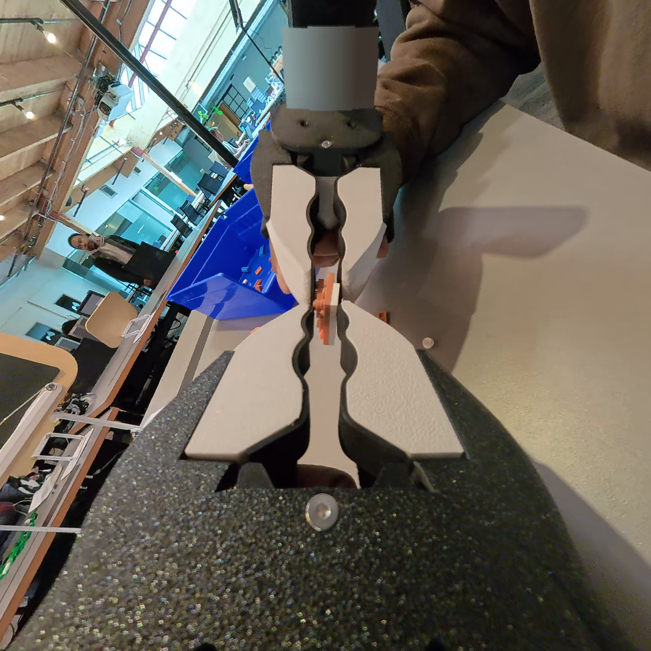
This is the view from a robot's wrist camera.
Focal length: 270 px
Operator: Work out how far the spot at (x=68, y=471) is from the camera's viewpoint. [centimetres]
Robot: About 137.1 cm from the camera.
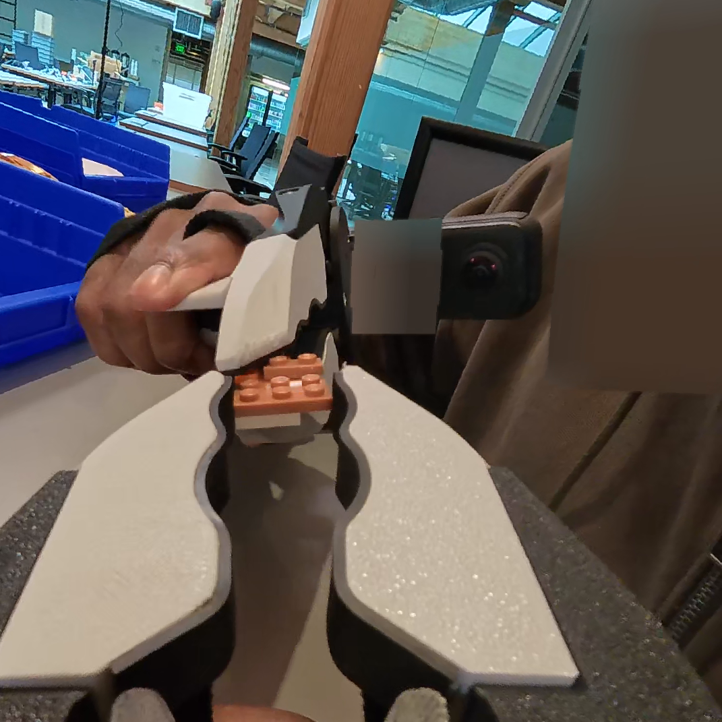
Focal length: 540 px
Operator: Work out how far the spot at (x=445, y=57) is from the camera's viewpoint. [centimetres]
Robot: About 506.8 cm from the camera.
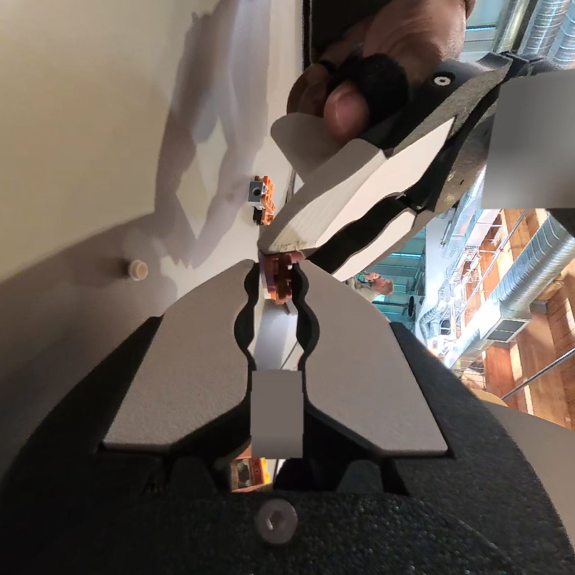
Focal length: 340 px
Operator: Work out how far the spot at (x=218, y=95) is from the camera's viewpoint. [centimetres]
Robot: About 18.7 cm from the camera.
